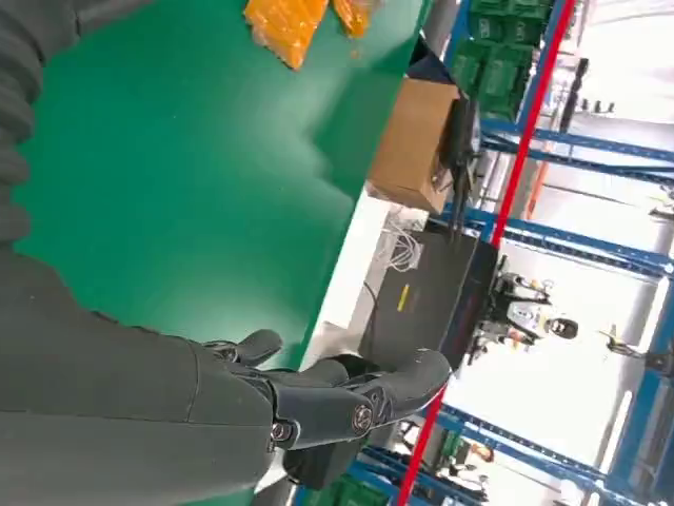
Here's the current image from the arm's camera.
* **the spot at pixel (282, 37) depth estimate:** 53 cm
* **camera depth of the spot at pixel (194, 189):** 49 cm
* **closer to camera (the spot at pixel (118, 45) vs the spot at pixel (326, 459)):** the spot at pixel (118, 45)
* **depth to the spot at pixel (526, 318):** 394 cm
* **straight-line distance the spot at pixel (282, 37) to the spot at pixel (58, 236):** 33 cm
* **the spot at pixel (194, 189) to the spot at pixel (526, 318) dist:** 394 cm
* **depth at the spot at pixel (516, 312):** 396 cm
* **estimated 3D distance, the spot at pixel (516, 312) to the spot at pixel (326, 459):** 345 cm
